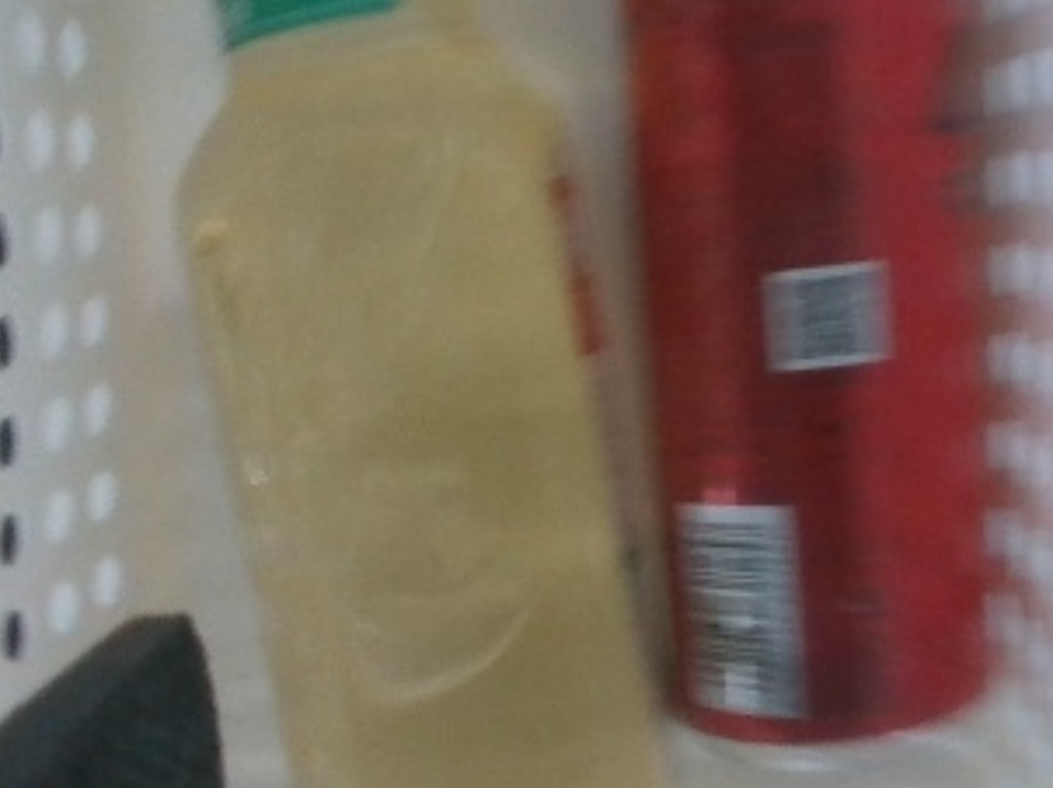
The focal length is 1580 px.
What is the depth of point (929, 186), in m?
0.235
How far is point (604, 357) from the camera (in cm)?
25.7
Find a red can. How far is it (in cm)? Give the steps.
Pixel: (810, 259)
Edges: (641, 293), (982, 270)
Size in the image = √((982 - 641)² + (293 - 270)²) = 342 px
Actual size ≈ 5.3 cm
Distance = focal length · actual size / size in the image = 1580 · 5.3 / 342 = 24.5 cm
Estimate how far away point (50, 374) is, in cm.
25.2
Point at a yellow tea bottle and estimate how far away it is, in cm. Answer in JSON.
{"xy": [420, 455], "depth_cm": 22.1}
